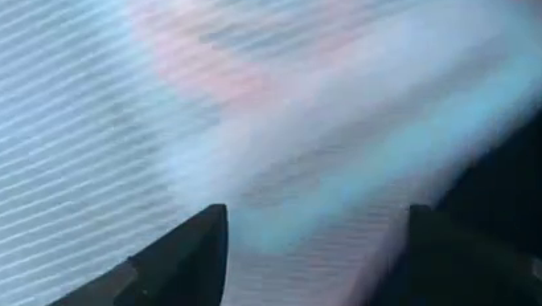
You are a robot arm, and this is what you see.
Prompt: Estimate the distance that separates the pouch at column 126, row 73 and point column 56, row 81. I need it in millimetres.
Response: 24 millimetres

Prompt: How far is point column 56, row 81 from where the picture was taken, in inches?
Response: 5.8 inches

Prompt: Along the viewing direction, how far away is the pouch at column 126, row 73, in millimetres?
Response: 146 millimetres

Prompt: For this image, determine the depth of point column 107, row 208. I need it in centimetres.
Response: 14.7 centimetres

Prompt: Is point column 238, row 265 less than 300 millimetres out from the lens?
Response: yes

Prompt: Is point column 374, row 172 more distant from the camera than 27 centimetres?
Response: no

